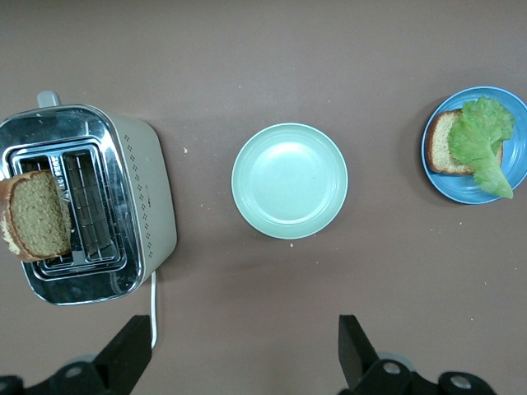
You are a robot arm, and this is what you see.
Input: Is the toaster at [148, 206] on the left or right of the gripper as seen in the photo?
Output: Easy: left.
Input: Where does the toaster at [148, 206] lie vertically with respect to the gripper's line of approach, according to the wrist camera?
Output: Roughly 3.0 centimeters up.
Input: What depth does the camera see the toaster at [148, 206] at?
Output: Depth: 44.2 centimeters.
